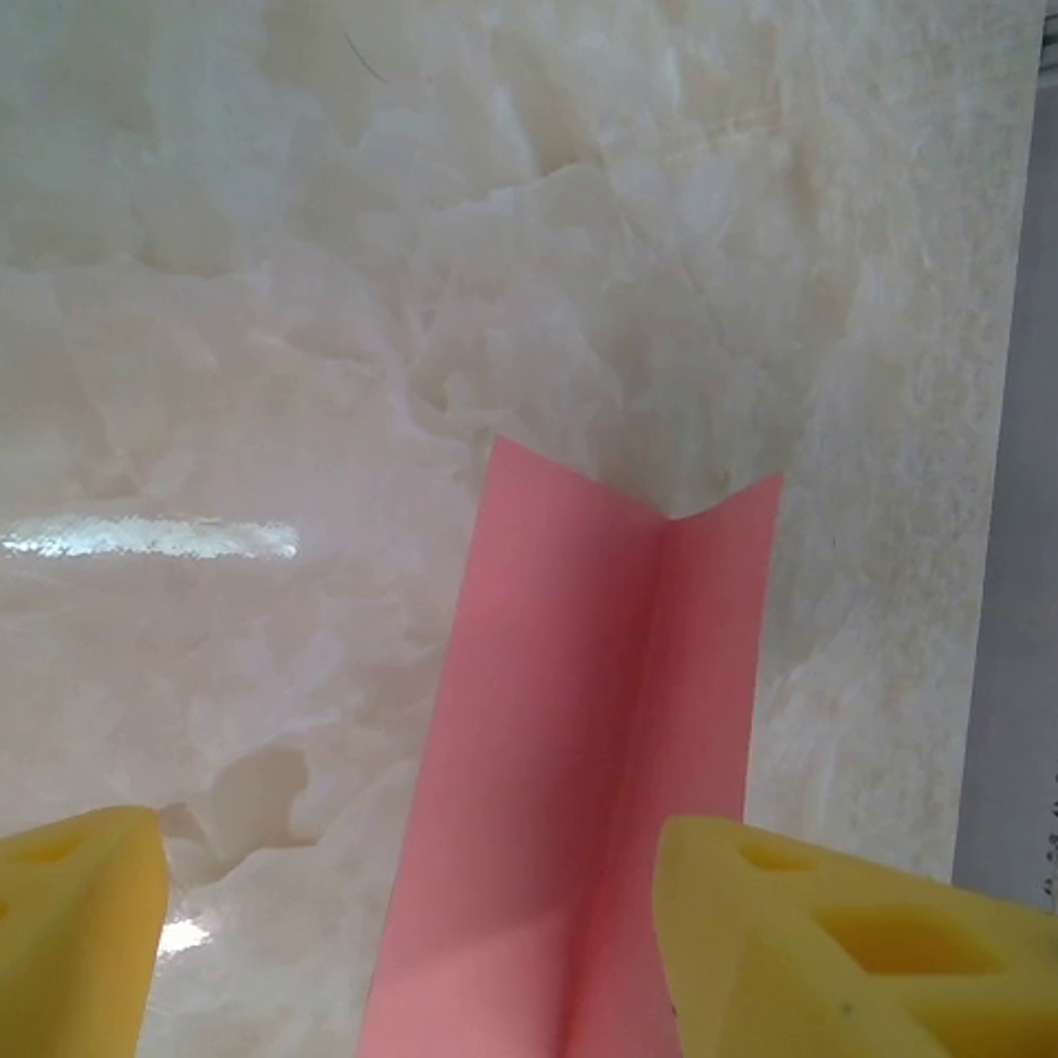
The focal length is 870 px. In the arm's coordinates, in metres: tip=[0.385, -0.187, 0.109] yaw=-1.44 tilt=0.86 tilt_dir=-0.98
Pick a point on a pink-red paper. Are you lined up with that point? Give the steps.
Pink-red paper: pixel (591, 715)
Spot straight below the gripper: (44, 682)
Gap right in the picture ≈ 0.173 m
Gap up in the picture ≈ -0.044 m
Picture right, in the arm's axes = (cos(yaw), sin(yaw)) = (cos(-1.44), sin(-1.44)) = (0.130, -0.991)
Picture up, in the arm's axes = (-sin(yaw), cos(yaw)) = (0.991, 0.130)
Move = gap right * picture right + gap up * picture up = 0.173 * (0.130, -0.991) + (-0.044) * (0.991, 0.130) = (-0.021, -0.177) m
Target = tip + move = (0.385, -0.187) + (-0.021, -0.177) = (0.364, -0.364) m
Distance to move = sqrt((-0.021)^2 + (-0.177)^2) = 0.178 m
Lined up (within 0.02 m)? 0.178 >= 0.02, so no
